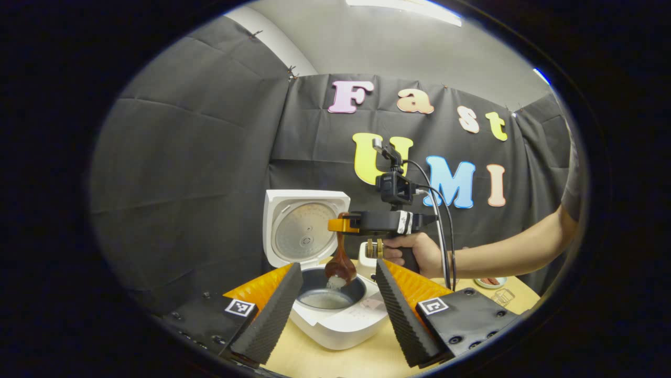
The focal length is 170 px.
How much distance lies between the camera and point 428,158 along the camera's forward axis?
0.863 m

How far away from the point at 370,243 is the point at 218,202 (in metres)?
0.734

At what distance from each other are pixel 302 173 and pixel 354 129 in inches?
17.30

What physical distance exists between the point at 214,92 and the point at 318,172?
79.6 centimetres

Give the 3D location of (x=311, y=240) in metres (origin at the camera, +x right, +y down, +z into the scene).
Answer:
(-0.069, 0.159, 0.459)

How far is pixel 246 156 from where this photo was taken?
2.622ft

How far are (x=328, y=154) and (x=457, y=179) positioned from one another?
816 mm

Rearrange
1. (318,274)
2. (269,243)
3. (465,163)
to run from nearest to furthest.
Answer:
1. (269,243)
2. (318,274)
3. (465,163)

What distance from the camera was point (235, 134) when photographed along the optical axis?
0.704 m

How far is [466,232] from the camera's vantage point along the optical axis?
781 mm

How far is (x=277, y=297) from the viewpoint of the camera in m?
0.082

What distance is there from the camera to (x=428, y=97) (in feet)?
2.785

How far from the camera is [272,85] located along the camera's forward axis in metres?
0.860

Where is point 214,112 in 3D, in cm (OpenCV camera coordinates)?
(-57.3, -42.2, 54.5)

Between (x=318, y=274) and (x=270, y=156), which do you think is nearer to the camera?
(x=318, y=274)

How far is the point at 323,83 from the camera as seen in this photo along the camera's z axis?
0.993 metres

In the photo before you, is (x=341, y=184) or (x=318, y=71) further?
(x=318, y=71)
